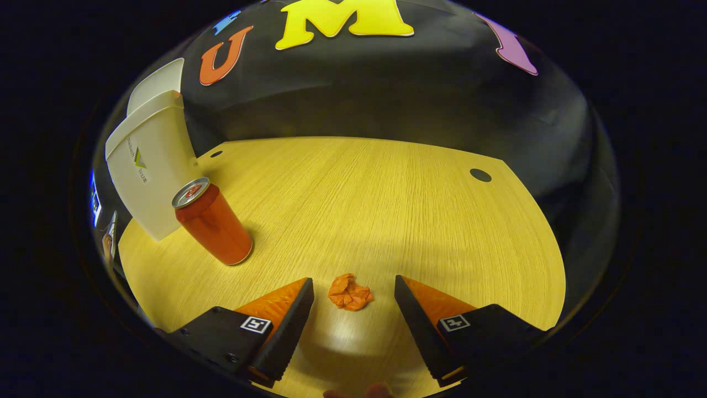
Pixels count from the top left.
lens-to-point [272, 131] distance:
514 millimeters
lens-to-point [457, 267] distance:
178 millimeters
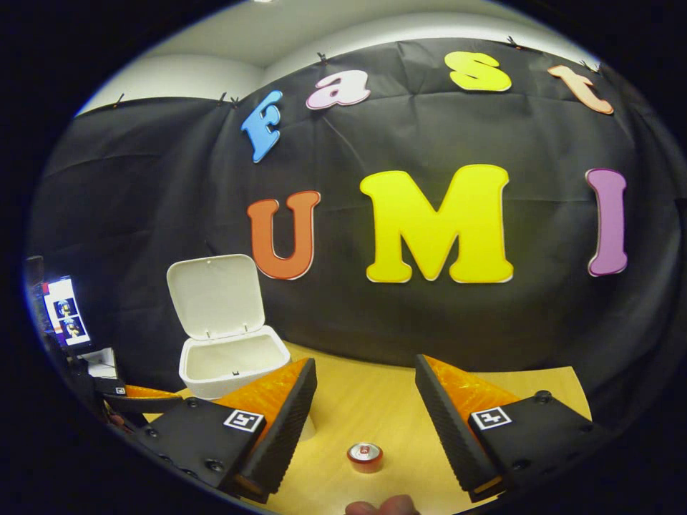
lens-to-point [330, 433] distance:
390 millimeters
lens-to-point [340, 136] distance:
593 millimeters
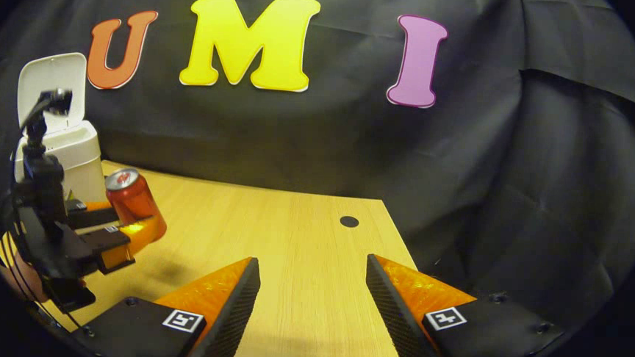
lens-to-point [329, 25] distance:
479 millimeters
lens-to-point [169, 35] distance:
448 millimeters
